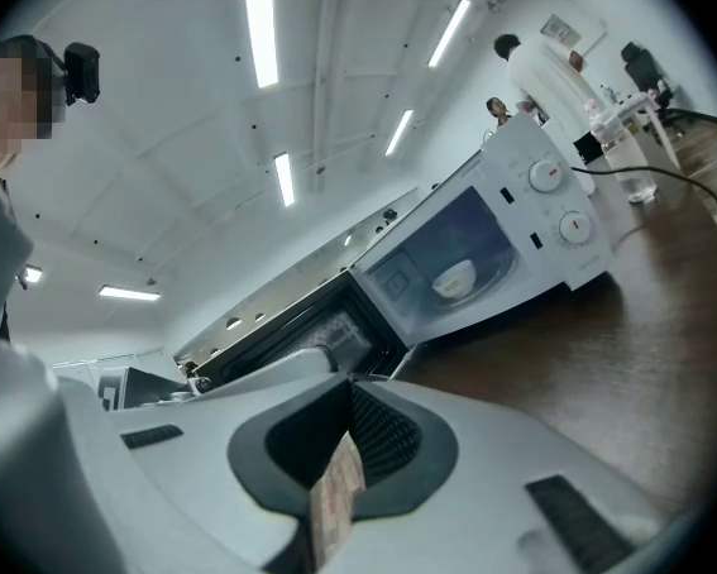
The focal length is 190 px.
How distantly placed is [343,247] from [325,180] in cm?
172.4

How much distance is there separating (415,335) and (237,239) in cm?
438.0

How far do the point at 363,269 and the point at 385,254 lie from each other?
2.61 inches

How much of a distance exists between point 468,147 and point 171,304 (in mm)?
7692

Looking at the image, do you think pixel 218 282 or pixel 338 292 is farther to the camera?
pixel 218 282

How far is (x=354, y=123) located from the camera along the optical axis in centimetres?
292.3

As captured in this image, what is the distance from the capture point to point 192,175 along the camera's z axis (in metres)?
2.06

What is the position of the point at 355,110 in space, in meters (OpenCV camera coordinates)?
(-0.010, -3.150, 2.648)

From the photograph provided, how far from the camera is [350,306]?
40.6 centimetres

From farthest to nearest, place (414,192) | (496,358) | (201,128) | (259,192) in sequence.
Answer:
(414,192), (259,192), (201,128), (496,358)

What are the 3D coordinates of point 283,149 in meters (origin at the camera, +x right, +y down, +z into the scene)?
(-1.304, -2.428, 2.766)

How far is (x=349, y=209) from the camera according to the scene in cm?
452.4

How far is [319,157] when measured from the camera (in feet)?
10.82

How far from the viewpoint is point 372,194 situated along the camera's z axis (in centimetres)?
470.0

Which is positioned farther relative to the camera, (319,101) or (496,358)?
(319,101)

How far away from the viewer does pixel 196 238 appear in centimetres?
292.3

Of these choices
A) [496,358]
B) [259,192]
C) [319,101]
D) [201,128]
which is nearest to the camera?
[496,358]

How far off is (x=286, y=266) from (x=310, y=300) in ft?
13.84

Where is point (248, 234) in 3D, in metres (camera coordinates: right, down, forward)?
(-2.406, -1.141, 3.708)

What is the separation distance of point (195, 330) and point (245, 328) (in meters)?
1.29

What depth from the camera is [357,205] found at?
457.7 centimetres

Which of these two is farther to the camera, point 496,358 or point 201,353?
point 201,353

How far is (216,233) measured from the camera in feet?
10.45
